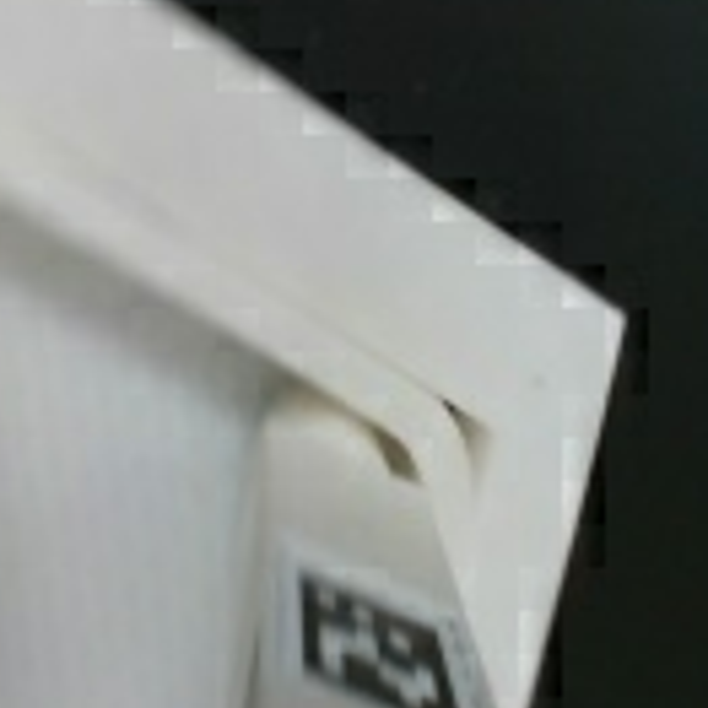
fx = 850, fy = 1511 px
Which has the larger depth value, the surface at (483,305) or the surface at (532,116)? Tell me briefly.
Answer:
The surface at (532,116), by depth.
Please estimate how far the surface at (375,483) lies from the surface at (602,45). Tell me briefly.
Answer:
76 millimetres
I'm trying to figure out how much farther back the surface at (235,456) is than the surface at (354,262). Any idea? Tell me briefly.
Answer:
I'd say 29 millimetres.
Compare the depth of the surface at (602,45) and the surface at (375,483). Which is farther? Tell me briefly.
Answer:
The surface at (602,45), I'd say.
